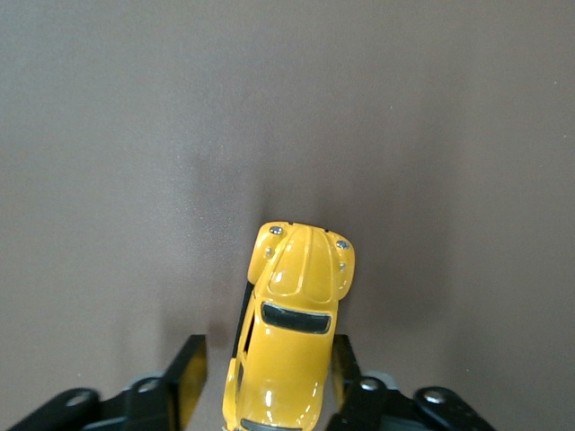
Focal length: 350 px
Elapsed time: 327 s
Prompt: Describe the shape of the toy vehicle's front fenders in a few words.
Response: Rounded and bulging

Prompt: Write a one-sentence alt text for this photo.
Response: A yellow toy car sits on a plain grey surface between two black gripper fingers.

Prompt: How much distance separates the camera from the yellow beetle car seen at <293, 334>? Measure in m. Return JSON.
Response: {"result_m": 0.138}

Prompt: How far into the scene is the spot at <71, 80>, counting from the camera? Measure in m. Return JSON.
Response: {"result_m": 0.162}

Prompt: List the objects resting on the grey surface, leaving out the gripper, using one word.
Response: Car

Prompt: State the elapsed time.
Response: 327 s

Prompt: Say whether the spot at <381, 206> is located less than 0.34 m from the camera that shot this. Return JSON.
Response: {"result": true}

